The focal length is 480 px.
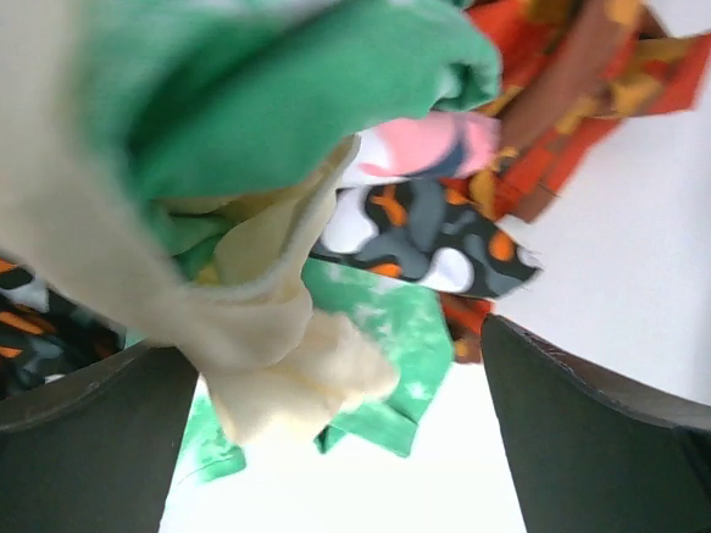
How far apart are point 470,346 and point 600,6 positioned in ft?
0.748

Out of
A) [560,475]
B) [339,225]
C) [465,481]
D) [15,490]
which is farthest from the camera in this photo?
[465,481]

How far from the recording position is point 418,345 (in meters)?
0.332

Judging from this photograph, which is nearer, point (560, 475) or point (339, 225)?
point (560, 475)

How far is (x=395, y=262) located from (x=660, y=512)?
225 mm

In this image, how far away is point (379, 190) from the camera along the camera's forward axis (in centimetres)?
28.9

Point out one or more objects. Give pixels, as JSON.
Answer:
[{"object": "cream cloth", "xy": [283, 366]}]

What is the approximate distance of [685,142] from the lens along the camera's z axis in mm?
400

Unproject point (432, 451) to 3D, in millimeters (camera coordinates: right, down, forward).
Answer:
(62, 149, 381)

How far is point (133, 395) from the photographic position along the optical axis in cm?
10.4

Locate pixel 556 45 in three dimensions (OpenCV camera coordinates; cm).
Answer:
(12.4, -13.6, 29.5)

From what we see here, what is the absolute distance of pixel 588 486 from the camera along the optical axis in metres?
0.088

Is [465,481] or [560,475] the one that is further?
[465,481]

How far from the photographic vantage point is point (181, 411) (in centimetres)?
13.4

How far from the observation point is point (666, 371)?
1.327 feet

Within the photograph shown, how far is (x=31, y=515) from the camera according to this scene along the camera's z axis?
0.070 meters

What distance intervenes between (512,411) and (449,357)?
0.715 feet

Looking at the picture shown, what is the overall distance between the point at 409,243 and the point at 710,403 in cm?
32.4
